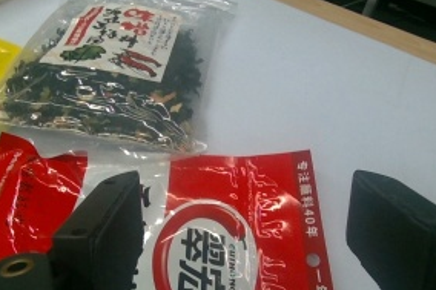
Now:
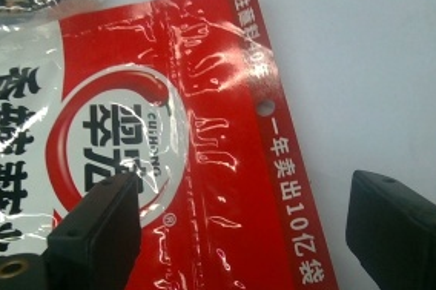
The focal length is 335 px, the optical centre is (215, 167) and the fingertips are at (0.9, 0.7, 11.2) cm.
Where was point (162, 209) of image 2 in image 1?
out of view
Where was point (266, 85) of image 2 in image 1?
[314, 243]
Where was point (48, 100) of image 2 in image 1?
[156, 214]
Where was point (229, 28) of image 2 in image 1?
[292, 194]
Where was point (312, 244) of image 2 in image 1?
out of view
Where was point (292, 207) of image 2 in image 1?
out of view
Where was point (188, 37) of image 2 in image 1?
[262, 192]
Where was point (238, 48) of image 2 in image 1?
[297, 210]
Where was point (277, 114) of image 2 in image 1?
[320, 267]
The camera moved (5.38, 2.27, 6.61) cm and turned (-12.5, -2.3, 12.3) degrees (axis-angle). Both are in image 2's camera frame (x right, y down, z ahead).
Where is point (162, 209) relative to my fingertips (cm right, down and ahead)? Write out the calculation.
Match in image 1: out of view, so can't triangulate
Estimated depth ≈ 13.6 cm
Right of the camera = (x - centre x) · depth / focal length = (162 - 215) · 13.6 / 335 = -2.2 cm
Down from the camera = (y - centre y) · depth / focal length = (209 - 167) · 13.6 / 335 = 1.7 cm
Offset = (right, down, depth) - fingertips = (-2.2, 1.7, 13.6) - (0.9, 0.7, 11.2) = (-3.1, 1.0, 2.4) cm
Between the fingers? no
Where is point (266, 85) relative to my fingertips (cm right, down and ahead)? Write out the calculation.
Match in image 1: (314, 243)
Lens distortion: small
Corrected for the turn = (314, 243) rotated by (12.5, 2.3, -12.3) degrees = (333, 146)
Disparity in x = 333 - 266 = 67 px
Pixels from centre = 333 - 215 = 118 px
Depth = (focal length · move right - pixels from centre · move ahead) / disparity = (335 · 5.38 - 118 · 6.61) / 67 = (1802.3 - 779.98) / 67 = 1022.32 / 67 = 15.3 cm
Right of the camera = (x - centre x) · depth / focal length = (266 - 215) · 15.3 / 335 = 2.3 cm
Down from the camera = (y - centre y) · depth / focal length = (85 - 167) · 15.3 / 335 = -3.7 cm
Offset = (right, down, depth) - fingertips = (2.3, -3.7, 15.3) - (0.9, 0.7, 11.2) = (1.4, -4.4, 4.1) cm
Between the fingers? no
